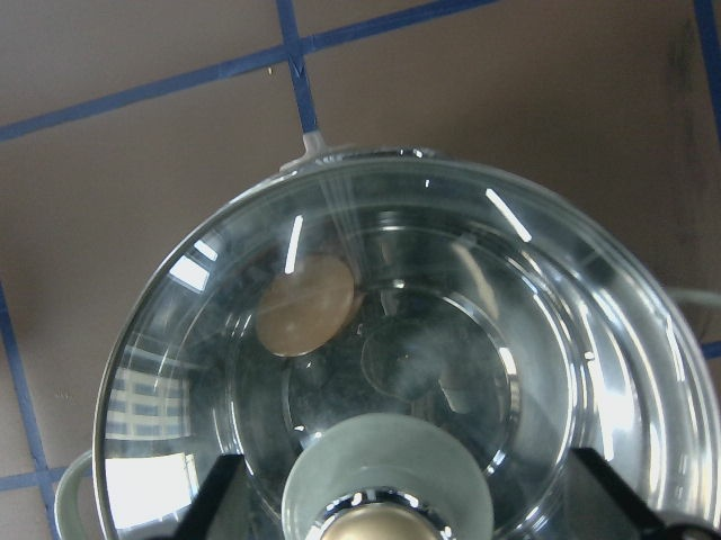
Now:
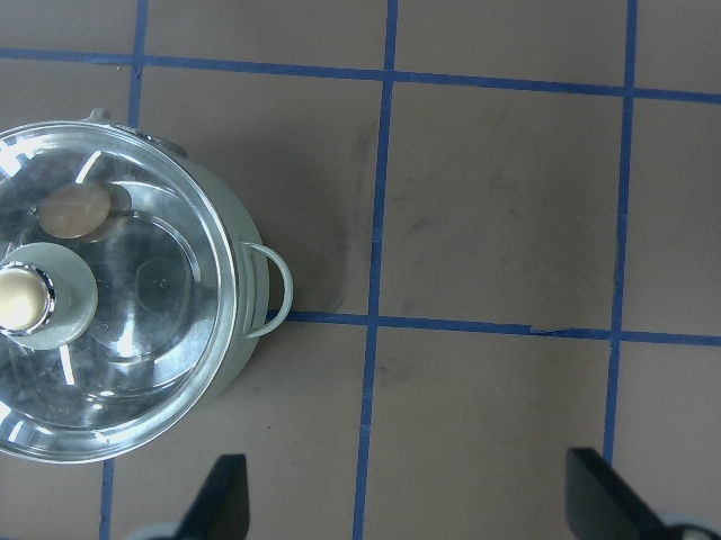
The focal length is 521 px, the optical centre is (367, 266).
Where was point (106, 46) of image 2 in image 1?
[243, 45]
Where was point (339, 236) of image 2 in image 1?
[679, 222]
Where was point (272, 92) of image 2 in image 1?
[509, 31]
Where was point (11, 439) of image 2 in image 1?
out of view
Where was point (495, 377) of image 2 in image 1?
out of view
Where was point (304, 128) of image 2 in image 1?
[576, 70]
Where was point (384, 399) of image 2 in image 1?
out of view
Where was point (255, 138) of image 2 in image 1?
[502, 111]
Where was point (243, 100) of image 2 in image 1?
[468, 58]
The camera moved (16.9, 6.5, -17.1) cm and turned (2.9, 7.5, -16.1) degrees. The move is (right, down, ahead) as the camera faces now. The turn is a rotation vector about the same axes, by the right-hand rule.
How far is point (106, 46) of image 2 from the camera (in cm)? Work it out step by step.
Match in image 1: (243, 45)
Lens distortion: small
With the camera's turn undone = (243, 45) rotated by (-2.9, -7.5, 16.1) degrees = (237, 33)
Shift in x = 237 − 106 = 131 px
Pixels from centre = 237 − 367 = -130 px
Depth = (focal length × move right − pixels from centre × move ahead) / shift = (521 × 16.9 − (-130) × (-17.1)) / 131 = (8804.9 − 2223) / 131 = 6581.9 / 131 = 50.2 cm
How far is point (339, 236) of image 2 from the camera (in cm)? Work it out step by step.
Match in image 1: (679, 222)
Lens distortion: small
With the camera's turn undone = (679, 222) rotated by (-2.9, -7.5, 16.1) degrees = (590, 324)
Shift in x = 590 − 339 = 251 px
Pixels from centre = 590 − 367 = 223 px
Depth = (focal length × move right − pixels from centre × move ahead) / shift = (521 × 16.9 − 223 × (-17.1)) / 251 = (8804.9 − (-3813.3)) / 251 = 12618.2 / 251 = 50.3 cm
